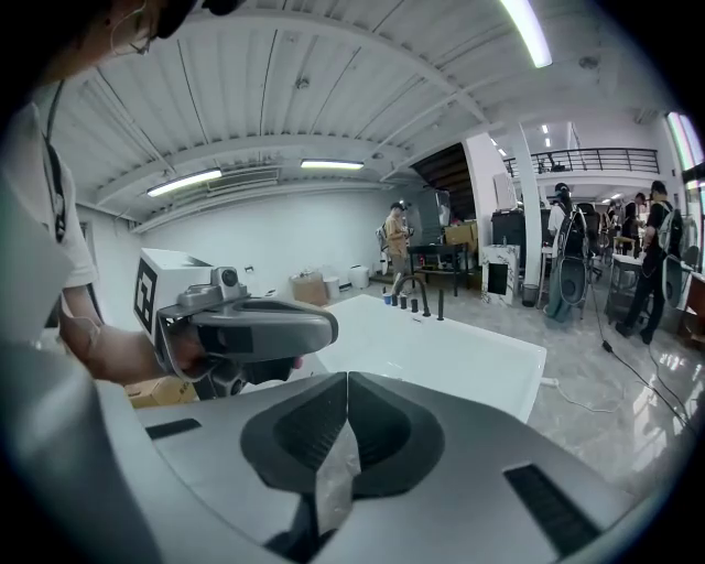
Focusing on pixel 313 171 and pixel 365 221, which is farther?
pixel 365 221

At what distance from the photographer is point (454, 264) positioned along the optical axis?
2425 millimetres

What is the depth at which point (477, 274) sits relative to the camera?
2474mm

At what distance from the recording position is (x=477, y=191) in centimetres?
216.6

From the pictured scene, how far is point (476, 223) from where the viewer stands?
2378 millimetres

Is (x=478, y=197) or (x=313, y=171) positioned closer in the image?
(x=478, y=197)

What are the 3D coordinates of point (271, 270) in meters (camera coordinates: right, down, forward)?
(-1.656, -0.438, 3.431)

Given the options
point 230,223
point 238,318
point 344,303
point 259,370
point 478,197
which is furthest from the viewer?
point 230,223

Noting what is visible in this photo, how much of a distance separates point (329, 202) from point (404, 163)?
1.91 meters

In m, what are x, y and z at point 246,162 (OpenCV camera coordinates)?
(-1.673, -2.117, 2.099)

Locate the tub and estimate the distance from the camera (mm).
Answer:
(441, 346), 855 mm

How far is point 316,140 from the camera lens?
6.466 feet

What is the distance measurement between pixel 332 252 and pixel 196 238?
3030 millimetres

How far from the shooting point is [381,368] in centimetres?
125.9

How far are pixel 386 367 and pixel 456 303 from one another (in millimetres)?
1739

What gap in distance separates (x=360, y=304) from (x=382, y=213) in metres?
3.85

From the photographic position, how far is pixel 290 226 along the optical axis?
11.369 feet

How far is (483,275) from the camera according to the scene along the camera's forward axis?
2.02m
